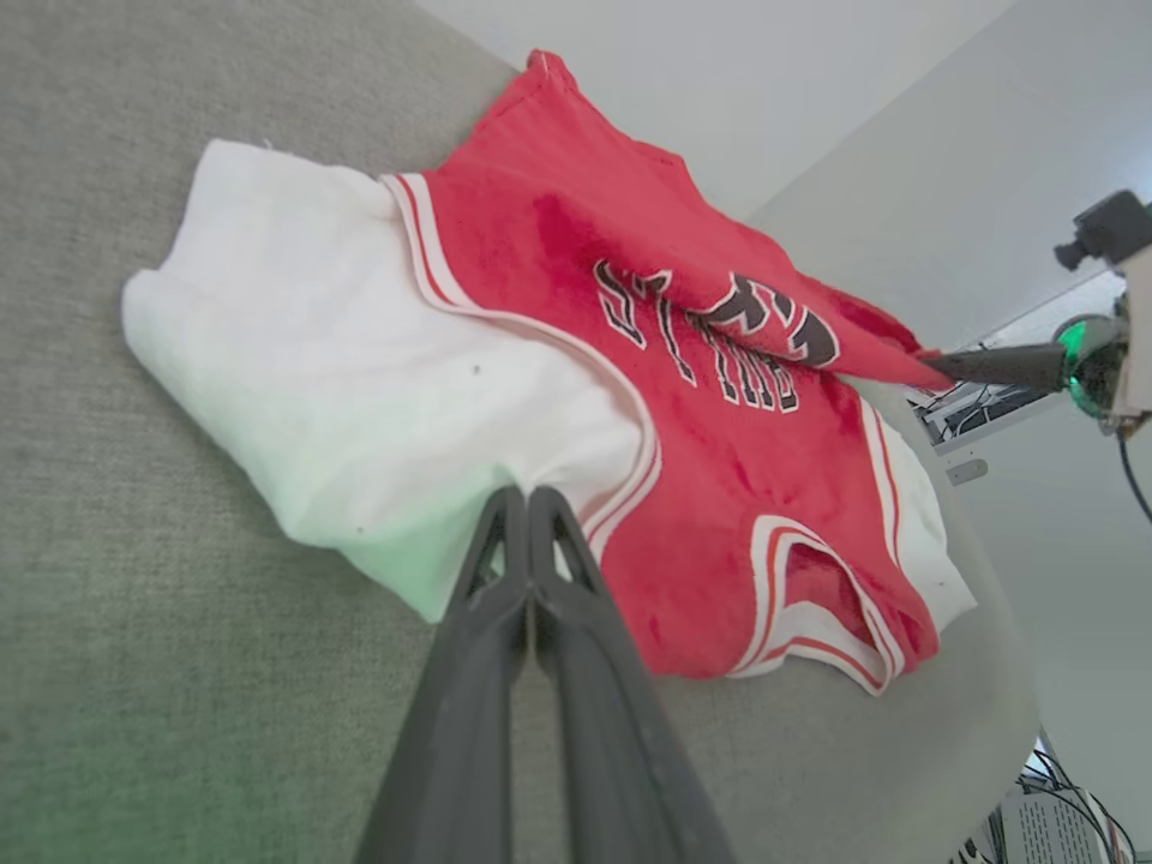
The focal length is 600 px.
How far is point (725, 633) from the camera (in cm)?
18.8
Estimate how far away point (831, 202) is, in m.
0.849
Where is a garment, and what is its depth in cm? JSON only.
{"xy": [769, 544], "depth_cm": 22.6}
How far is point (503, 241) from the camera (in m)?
0.206
